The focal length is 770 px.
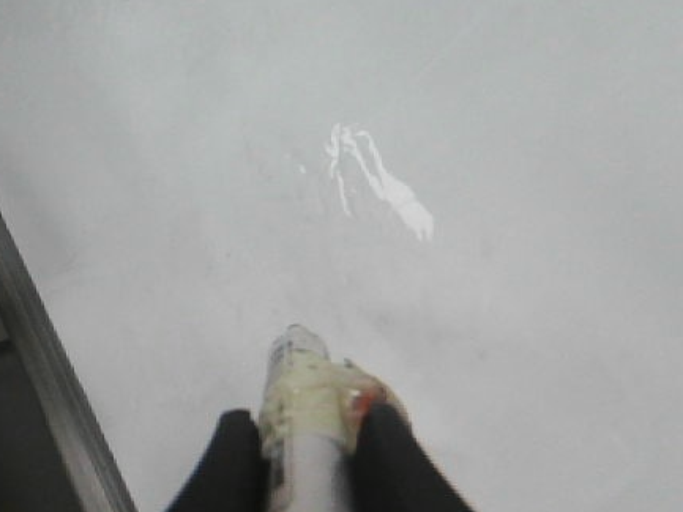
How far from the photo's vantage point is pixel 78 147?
33.2cm

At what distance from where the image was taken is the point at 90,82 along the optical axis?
0.337 m

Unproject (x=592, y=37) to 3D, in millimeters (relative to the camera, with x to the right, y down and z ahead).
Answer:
(70, -62, 221)

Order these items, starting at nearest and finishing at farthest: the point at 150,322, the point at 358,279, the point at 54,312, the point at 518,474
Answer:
the point at 518,474
the point at 358,279
the point at 150,322
the point at 54,312

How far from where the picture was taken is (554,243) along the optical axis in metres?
0.215

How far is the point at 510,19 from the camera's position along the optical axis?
23.5 cm

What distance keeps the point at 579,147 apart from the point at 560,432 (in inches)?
3.05

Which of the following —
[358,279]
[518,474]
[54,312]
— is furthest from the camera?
[54,312]

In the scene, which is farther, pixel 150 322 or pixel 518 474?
pixel 150 322

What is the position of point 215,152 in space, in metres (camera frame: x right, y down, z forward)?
(-0.047, -0.039, 0.287)

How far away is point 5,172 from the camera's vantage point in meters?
0.356

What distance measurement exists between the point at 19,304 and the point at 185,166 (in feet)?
0.344

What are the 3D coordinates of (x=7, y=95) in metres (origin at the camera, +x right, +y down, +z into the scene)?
(-0.161, -0.077, 0.368)

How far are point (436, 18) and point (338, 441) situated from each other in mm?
181

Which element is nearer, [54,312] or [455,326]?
[455,326]

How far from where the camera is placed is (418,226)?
238 millimetres

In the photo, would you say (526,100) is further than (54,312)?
No

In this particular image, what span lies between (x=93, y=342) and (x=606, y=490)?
0.639ft

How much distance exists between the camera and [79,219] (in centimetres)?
32.0

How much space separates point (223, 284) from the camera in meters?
0.272

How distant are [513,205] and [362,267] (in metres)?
0.052

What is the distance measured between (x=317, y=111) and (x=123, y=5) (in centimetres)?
12.6

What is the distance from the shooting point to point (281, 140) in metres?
0.272
